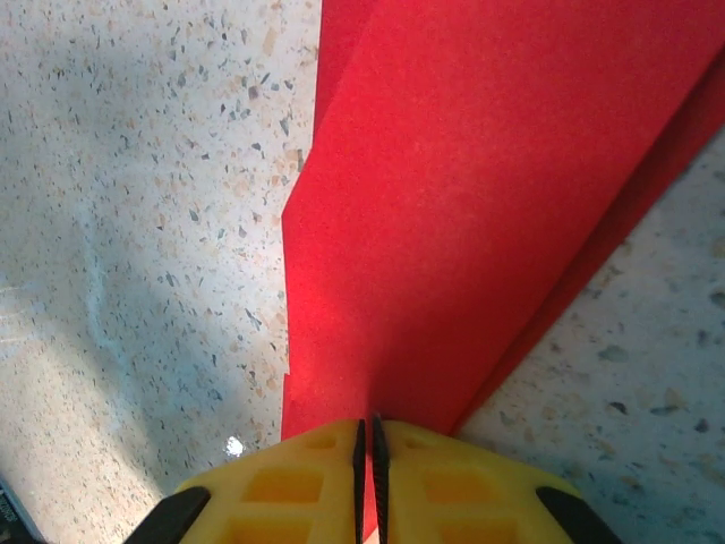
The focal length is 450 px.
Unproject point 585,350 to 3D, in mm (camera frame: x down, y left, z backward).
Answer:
(11, -33, -66)

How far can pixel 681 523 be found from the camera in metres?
0.063

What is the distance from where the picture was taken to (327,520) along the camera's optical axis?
0.056m

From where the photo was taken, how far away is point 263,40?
0.309 feet

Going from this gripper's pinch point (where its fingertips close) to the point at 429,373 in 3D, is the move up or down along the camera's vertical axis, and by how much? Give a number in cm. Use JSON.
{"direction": "up", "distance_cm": 1.7}

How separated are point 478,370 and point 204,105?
0.091m

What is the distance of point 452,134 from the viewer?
6.8cm

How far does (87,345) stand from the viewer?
19.4 centimetres

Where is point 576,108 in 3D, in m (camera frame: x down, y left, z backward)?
(-0.022, -0.028, -0.058)

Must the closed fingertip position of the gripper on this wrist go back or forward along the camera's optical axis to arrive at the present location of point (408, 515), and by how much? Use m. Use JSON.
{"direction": "back", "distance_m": 0.036}

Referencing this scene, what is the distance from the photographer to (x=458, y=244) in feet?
0.234

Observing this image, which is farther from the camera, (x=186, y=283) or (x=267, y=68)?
(x=186, y=283)

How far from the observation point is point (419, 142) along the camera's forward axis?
7.2 centimetres

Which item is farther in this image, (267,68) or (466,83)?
(267,68)

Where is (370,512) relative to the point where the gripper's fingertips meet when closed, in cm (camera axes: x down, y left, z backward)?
(1.8, 0.0, -0.5)

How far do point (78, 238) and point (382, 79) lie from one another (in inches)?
6.20

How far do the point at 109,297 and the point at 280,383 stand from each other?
0.318ft

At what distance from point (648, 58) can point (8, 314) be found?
0.333 m

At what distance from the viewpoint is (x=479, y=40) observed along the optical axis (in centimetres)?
6.3

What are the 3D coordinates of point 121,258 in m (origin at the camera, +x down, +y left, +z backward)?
(-0.006, 0.086, -0.156)

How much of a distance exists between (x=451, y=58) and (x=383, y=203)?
0.025 meters

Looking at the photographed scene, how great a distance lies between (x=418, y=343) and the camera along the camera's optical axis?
0.080m

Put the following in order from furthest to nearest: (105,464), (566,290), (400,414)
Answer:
(105,464) > (400,414) > (566,290)

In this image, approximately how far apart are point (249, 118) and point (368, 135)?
3.8cm

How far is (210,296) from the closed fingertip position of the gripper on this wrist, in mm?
63

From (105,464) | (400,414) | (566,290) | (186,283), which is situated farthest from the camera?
(105,464)

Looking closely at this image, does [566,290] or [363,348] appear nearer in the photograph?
[566,290]
